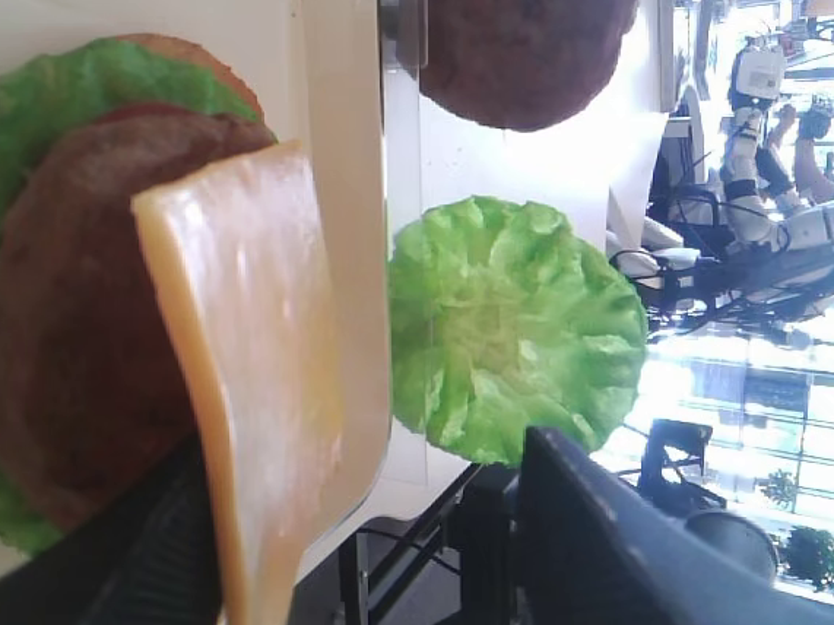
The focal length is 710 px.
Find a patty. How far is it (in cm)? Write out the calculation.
Pixel: (82, 393)
Endpoints: (46, 515), (155, 109)
Size in pixels = √((155 - 46)² + (515 - 109)²) = 420 px
True size ≈ 7.9 cm
Depth = focal length · true size / size in pixels = 710 · 7.9 / 420 = 13.4 cm
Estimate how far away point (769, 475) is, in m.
4.006
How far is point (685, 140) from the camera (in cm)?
182.3
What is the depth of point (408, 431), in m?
0.340
